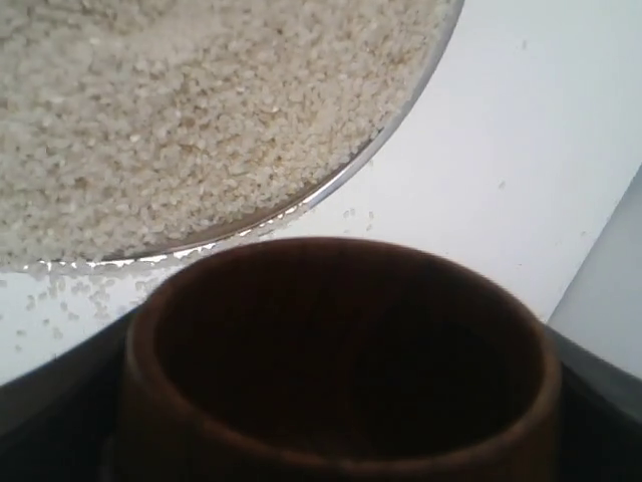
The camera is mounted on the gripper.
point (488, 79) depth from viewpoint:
26 centimeters
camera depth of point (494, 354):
10 centimeters
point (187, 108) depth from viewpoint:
19 centimeters
